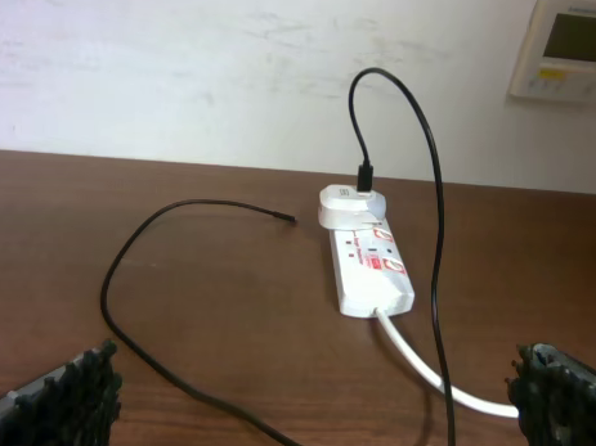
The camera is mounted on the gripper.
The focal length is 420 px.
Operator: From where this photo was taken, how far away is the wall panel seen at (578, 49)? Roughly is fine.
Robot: Roughly 53cm.
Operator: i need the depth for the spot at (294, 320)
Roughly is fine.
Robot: Roughly 35cm.
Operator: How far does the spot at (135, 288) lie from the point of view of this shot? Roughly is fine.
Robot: Roughly 37cm.
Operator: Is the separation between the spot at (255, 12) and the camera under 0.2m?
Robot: Nope.
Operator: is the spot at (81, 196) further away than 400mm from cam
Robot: Yep.
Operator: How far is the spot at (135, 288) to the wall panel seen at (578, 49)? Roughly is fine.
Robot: Roughly 61cm.
